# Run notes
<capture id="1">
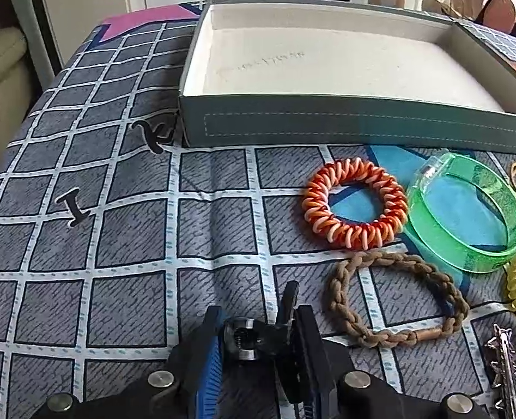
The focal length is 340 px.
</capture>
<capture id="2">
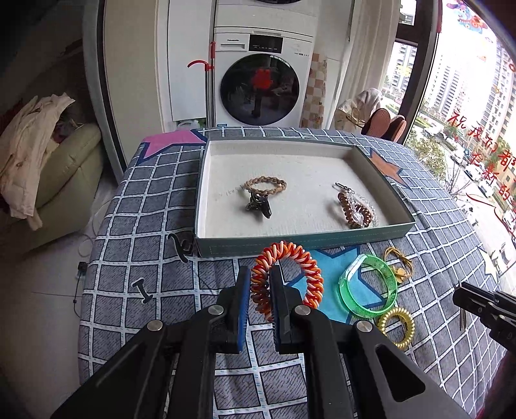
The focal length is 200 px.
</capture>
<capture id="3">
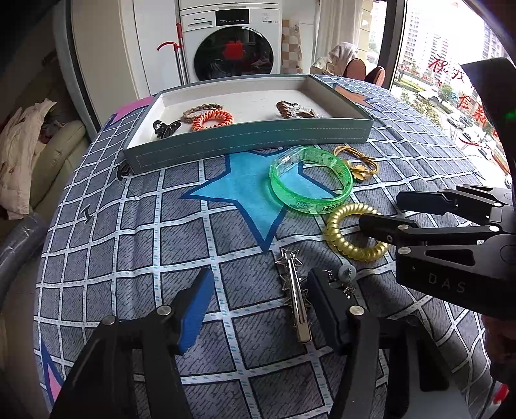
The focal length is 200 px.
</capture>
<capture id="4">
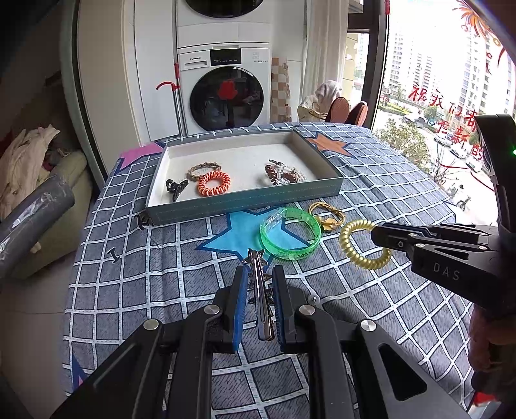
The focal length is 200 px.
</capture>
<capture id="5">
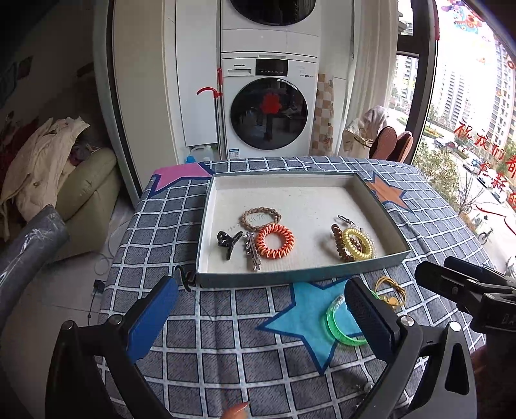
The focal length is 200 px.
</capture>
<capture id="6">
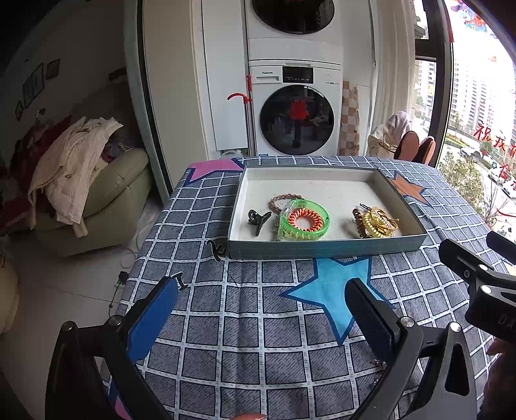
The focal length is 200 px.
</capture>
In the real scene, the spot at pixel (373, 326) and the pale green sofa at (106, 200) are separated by 102 cm, point to point.
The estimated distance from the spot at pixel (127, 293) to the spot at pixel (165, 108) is 95 cm.
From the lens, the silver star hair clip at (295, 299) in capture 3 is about 11 cm away.
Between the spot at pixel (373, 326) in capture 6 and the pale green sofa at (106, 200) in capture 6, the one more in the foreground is the spot at pixel (373, 326) in capture 6.
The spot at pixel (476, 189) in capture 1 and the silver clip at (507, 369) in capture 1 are 11 cm apart.
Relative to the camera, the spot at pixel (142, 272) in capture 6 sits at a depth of 24 cm.
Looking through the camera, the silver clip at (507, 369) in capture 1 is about 10 cm away.
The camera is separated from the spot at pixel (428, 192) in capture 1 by 17 cm.
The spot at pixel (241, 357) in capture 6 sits 16 cm from the camera.
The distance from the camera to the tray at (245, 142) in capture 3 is 19 cm.
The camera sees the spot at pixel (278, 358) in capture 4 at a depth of 15 cm.
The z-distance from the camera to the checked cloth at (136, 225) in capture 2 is 23 cm.
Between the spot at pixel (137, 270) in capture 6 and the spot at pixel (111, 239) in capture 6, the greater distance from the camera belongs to the spot at pixel (111, 239) in capture 6.
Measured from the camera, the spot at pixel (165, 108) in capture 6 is 81 cm away.
